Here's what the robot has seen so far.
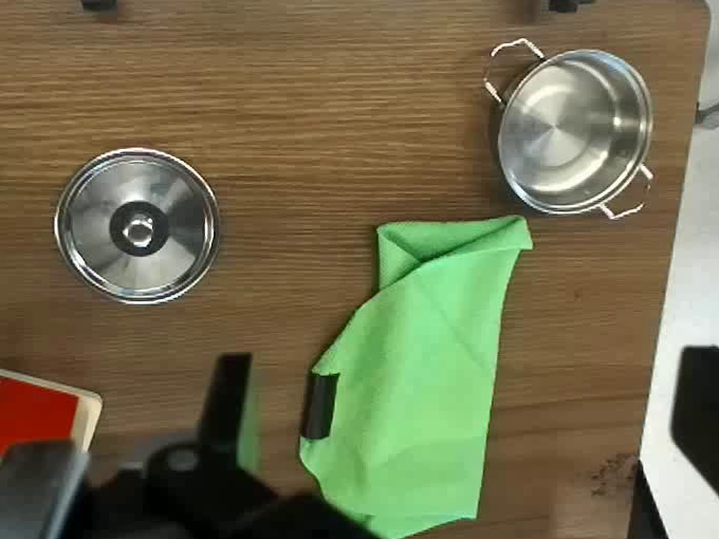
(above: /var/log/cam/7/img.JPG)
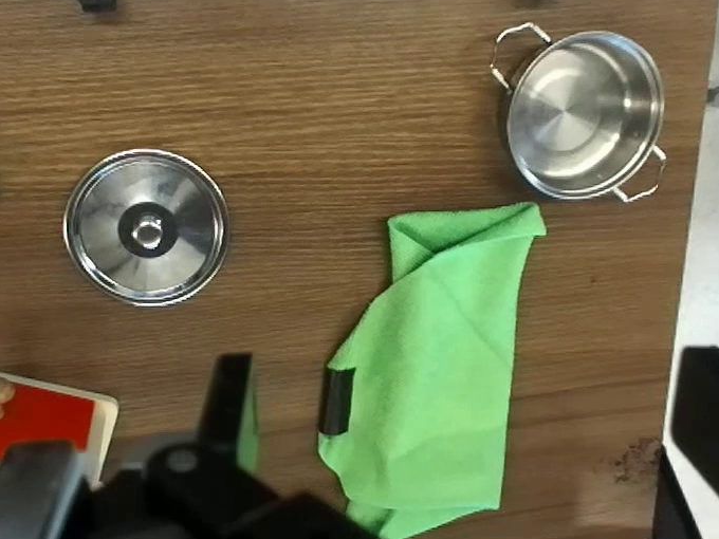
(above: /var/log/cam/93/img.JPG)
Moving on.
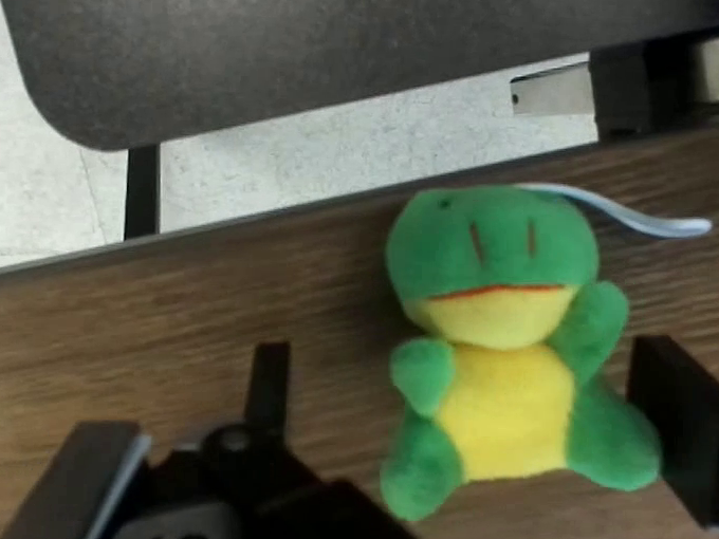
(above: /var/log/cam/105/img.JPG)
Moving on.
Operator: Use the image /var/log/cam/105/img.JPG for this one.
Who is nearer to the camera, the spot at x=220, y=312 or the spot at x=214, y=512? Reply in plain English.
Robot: Closer: the spot at x=214, y=512
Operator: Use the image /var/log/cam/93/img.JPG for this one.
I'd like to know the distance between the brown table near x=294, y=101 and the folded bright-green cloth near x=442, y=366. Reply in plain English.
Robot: Somewhere around 19.6 cm.
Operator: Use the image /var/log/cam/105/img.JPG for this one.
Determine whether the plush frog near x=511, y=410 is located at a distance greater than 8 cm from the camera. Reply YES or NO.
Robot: YES
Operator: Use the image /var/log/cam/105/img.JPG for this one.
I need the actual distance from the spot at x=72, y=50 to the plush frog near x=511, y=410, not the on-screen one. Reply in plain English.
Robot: 10.9 cm or so.
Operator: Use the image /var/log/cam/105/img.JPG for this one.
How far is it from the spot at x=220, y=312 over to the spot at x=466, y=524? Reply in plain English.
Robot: Straight line: 7.6 cm.
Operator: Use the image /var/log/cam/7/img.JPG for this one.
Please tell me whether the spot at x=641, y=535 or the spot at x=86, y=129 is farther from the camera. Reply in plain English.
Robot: I'd go with the spot at x=641, y=535.
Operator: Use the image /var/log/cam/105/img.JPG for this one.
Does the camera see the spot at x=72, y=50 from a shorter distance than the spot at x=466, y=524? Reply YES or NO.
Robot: YES
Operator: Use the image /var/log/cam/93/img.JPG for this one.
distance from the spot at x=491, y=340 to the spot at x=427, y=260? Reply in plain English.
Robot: I'd say 8.0 cm.
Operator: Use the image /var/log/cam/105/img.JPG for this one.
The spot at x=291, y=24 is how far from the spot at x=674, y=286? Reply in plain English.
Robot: ~9.9 cm
